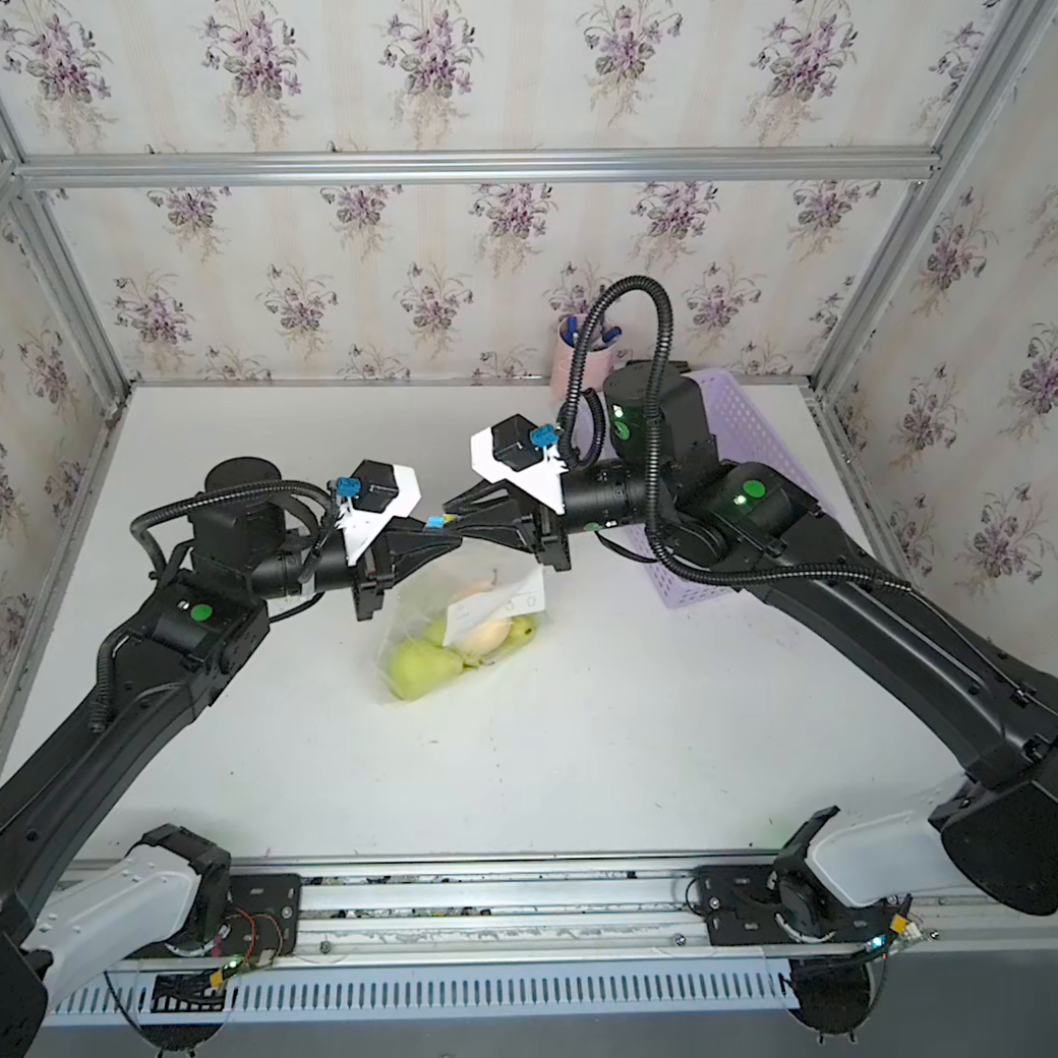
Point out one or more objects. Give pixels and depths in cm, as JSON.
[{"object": "aluminium base rail", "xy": [271, 919], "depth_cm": 73.2}]
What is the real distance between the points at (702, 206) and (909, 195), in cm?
27.3
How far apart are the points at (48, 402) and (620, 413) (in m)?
0.893
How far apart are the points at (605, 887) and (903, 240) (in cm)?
92.9
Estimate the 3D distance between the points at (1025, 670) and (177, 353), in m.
1.145
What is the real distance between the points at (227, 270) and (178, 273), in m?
0.071
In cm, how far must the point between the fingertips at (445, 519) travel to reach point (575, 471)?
12.8
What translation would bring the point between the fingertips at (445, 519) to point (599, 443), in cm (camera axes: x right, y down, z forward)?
12.5, -6.5, -4.2
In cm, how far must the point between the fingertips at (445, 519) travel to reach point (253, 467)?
16.8
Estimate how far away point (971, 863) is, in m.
0.462
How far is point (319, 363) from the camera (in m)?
1.237
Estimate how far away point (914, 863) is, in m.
0.540
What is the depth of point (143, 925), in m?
0.579
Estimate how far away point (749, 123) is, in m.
0.961
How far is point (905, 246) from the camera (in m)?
1.048
